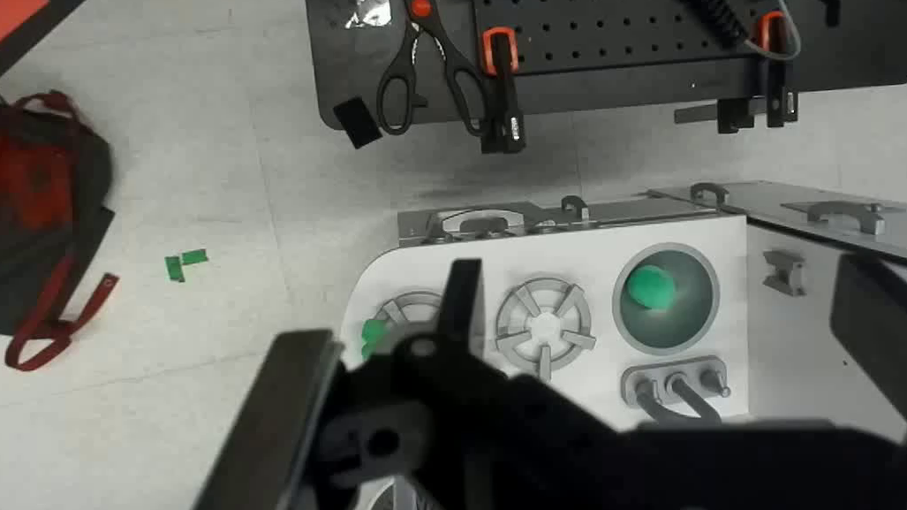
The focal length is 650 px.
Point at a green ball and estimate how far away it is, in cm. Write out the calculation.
Position in the image: (649, 285)
Edge pixels: (629, 278), (675, 296)
Apparent size = √((675 - 629)² + (296 - 278)²) = 49 px
Physical size ≈ 7.6 cm
Depth = focal length · physical size / apparent size = 650 · 7.6 / 49 = 100.8 cm
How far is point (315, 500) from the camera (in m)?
0.09
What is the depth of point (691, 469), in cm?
8.1
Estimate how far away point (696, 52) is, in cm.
82.4
